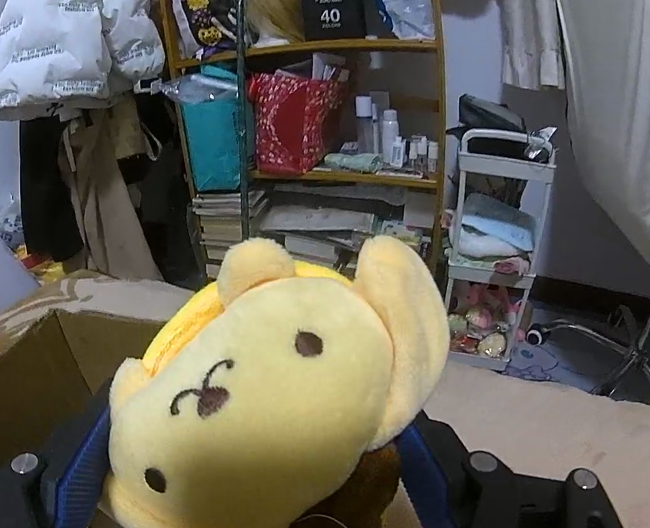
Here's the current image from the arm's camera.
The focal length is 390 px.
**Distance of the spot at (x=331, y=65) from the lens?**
85.1 cm

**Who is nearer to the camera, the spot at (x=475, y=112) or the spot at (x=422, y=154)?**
The spot at (x=475, y=112)

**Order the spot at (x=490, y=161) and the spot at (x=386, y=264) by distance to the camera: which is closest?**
The spot at (x=386, y=264)

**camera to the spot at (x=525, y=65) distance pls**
76.9 cm

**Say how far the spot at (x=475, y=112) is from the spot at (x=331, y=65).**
37.4 cm

